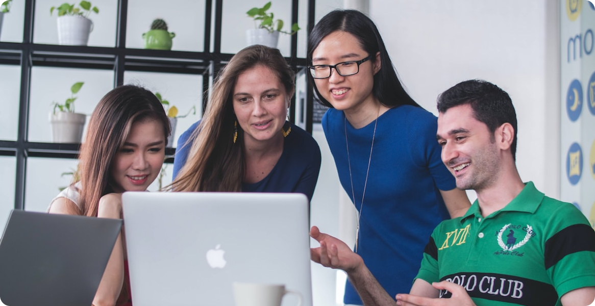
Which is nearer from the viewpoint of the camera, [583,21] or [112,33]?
[583,21]

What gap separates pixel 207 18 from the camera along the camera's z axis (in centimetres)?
305

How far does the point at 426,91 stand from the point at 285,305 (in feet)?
8.54

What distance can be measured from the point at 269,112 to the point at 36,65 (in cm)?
183

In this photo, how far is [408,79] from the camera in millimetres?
3455

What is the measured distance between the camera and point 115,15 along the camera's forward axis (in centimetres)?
328

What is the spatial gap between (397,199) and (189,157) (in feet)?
2.39

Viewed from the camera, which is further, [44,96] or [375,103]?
[44,96]

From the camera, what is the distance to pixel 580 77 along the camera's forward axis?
2705mm

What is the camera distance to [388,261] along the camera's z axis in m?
1.92

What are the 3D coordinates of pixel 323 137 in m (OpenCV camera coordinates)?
(0.16, -0.09, 3.46)

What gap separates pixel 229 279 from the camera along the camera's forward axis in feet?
3.48

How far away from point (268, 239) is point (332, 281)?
7.88 feet

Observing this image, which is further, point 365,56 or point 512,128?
point 365,56

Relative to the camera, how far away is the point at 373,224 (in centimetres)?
195

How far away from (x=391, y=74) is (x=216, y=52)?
4.43 feet

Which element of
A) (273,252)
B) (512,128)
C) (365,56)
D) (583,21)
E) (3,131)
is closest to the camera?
(273,252)

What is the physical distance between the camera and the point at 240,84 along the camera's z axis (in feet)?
6.24

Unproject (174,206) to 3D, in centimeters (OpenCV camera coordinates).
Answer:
(-24, 10, 108)

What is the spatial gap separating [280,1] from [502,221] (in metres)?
2.38

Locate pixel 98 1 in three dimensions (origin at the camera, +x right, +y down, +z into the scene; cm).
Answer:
(-114, -87, 324)

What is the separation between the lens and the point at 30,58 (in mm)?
2920

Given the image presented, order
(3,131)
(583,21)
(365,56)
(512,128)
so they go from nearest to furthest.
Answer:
1. (512,128)
2. (365,56)
3. (583,21)
4. (3,131)
